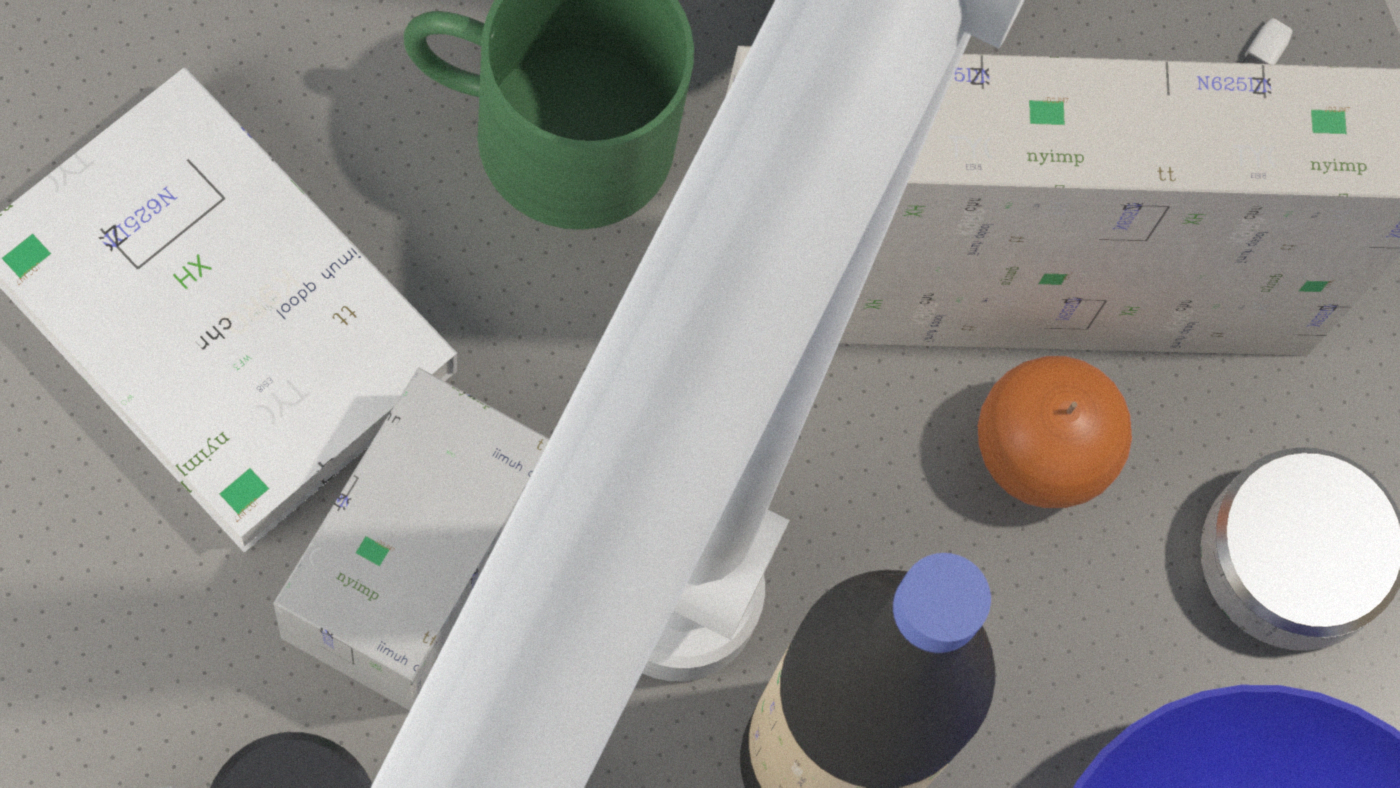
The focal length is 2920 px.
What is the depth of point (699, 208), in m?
0.643
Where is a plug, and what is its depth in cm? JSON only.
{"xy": [1268, 43], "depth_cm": 136.3}
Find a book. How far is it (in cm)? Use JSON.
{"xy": [214, 307], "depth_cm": 126.0}
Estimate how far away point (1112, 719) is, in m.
1.268
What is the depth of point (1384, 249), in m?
1.194
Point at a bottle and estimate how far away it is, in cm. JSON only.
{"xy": [877, 682], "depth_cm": 102.8}
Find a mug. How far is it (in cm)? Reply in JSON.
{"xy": [573, 96], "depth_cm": 132.9}
